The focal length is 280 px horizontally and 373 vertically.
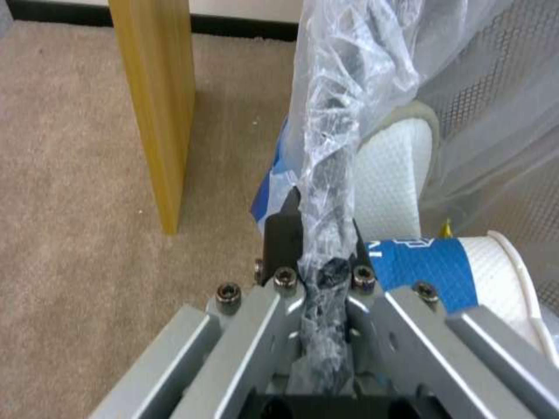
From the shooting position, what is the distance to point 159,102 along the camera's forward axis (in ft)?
1.417

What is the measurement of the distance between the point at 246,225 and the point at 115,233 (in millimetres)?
254

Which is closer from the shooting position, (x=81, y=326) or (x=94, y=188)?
(x=81, y=326)

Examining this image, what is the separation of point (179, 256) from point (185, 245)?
0.066 feet

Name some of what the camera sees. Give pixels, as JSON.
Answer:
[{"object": "blue-white carton", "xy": [434, 262]}]

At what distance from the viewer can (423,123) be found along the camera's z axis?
0.564ft

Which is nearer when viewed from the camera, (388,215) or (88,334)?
(388,215)

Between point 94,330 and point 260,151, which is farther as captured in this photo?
point 260,151

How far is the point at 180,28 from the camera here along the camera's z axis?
568 mm

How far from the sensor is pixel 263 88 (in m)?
0.842

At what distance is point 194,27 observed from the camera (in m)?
0.946

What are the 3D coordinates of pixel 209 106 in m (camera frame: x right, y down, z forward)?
(-0.194, -0.209, 0.774)

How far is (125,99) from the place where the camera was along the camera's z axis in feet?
2.475

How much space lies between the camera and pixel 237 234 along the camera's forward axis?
22.73 inches

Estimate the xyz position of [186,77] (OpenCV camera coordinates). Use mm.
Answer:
(-217, -228, 655)

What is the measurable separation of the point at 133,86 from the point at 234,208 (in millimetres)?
286

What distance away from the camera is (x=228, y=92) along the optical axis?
0.817 meters

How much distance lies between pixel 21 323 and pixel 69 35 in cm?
73.9
